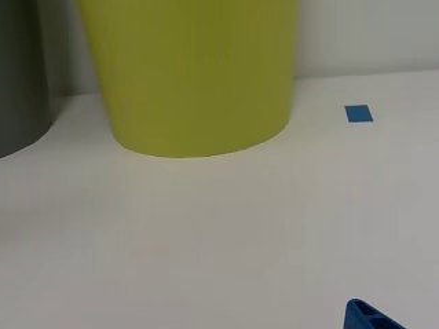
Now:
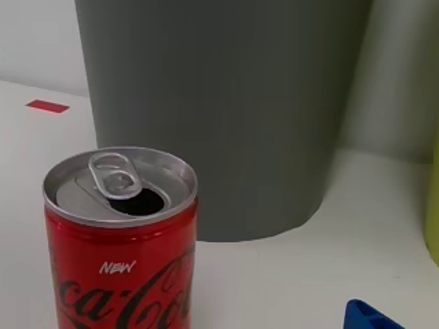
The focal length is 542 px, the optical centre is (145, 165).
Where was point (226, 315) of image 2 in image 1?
out of view
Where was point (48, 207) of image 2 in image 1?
out of view
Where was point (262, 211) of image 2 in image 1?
out of view
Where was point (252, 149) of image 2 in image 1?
out of view
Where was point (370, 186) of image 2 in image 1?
[84, 112]
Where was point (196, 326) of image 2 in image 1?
out of view
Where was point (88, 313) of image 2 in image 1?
out of view
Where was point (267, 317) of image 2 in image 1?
[0, 192]
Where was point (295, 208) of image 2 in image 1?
[20, 131]
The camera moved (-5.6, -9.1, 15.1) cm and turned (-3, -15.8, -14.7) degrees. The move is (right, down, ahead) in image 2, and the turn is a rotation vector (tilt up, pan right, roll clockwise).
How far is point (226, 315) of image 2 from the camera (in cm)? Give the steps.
Same point in image 1: out of view, so can't triangulate
Estimated depth: about 27.3 cm
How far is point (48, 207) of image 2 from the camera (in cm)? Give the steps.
Same point in image 1: out of view, so can't triangulate
Estimated depth: about 17.0 cm
